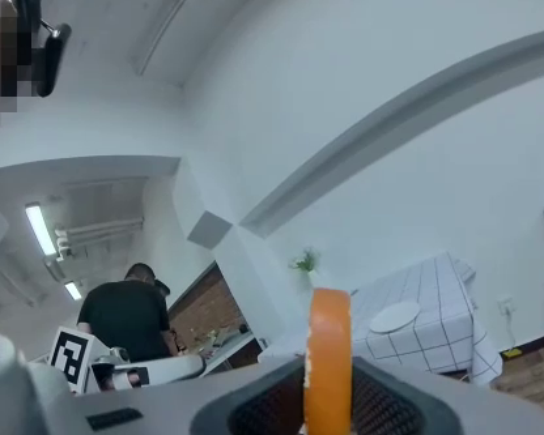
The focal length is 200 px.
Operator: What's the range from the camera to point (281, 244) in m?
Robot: 1.33 m
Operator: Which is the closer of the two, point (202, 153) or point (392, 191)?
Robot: Point (392, 191)
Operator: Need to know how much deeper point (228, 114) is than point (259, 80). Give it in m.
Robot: 0.20 m
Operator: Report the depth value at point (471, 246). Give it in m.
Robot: 0.57 m
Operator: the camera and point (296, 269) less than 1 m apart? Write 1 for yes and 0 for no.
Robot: 0
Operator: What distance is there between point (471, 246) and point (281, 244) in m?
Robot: 1.11 m
